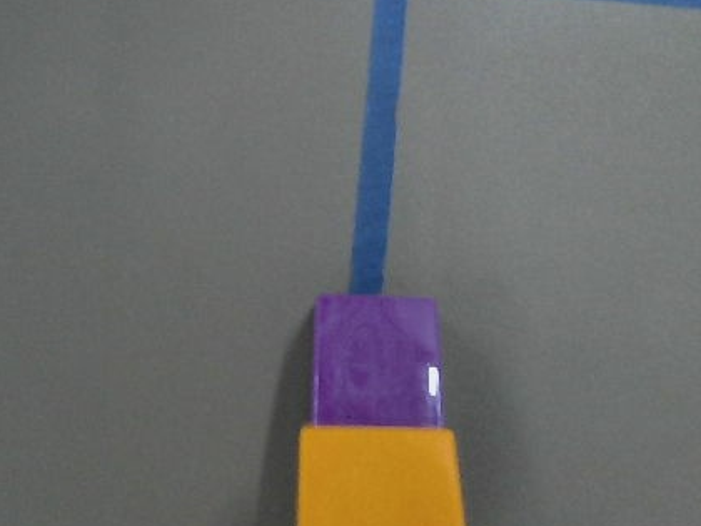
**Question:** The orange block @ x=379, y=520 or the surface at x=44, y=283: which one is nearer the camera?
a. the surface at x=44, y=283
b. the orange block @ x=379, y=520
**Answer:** b.

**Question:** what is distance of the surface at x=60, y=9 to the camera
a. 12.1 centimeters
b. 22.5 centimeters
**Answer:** b.

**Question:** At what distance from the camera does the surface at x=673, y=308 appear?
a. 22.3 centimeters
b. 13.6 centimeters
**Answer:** a.

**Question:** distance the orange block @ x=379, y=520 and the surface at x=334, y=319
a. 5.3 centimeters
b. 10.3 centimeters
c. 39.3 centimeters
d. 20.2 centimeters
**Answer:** a.

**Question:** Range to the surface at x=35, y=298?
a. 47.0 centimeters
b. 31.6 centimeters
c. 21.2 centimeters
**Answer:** c.

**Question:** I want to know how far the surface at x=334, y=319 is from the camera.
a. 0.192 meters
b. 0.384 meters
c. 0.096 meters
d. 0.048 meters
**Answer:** a.

